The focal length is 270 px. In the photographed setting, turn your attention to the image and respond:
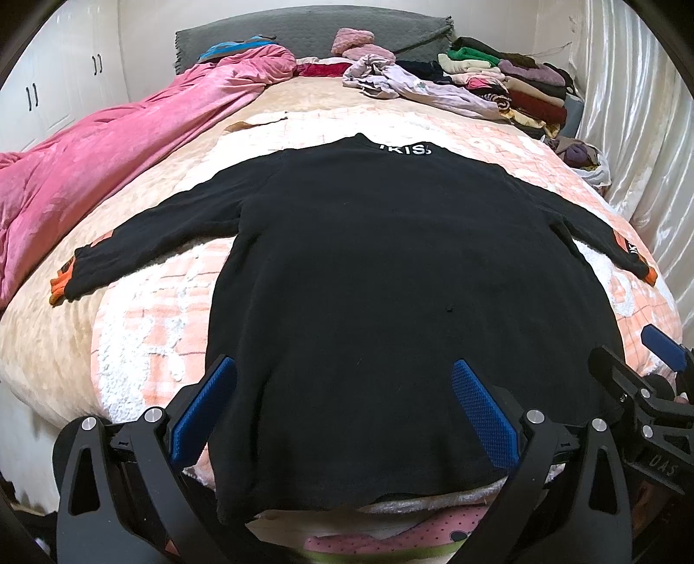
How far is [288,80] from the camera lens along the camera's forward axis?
1.205 metres

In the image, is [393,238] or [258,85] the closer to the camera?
[393,238]

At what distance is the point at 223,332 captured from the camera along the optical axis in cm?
17.9

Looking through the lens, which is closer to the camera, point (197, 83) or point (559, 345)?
point (559, 345)

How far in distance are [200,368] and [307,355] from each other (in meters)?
0.087

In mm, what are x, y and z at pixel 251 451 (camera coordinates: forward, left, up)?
(136, 59, -105)

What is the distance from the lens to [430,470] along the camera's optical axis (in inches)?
5.23

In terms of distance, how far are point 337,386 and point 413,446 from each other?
2.52 inches

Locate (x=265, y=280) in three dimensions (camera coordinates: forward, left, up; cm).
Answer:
(20.3, 6.2, 0.4)

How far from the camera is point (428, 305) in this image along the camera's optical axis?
200mm

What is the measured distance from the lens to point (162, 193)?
0.335 metres

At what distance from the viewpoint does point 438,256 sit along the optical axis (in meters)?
0.233

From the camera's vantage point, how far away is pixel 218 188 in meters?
0.306

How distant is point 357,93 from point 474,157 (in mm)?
651

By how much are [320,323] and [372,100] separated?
2.872ft

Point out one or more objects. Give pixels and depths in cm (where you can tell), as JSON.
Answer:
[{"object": "pink quilt", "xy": [109, 164]}, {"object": "white curtain", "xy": [641, 130]}, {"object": "black long-sleeved sweater", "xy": [391, 282], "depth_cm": 21.2}]

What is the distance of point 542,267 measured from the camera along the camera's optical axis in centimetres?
23.4

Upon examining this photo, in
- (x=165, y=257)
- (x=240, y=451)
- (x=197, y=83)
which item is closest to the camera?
(x=240, y=451)
